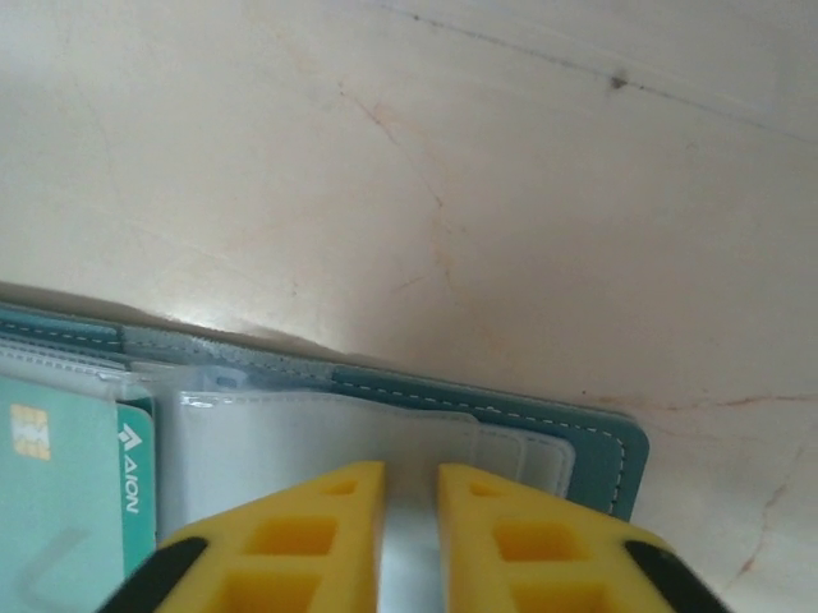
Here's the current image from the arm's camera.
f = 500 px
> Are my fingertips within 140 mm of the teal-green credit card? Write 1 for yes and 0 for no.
1
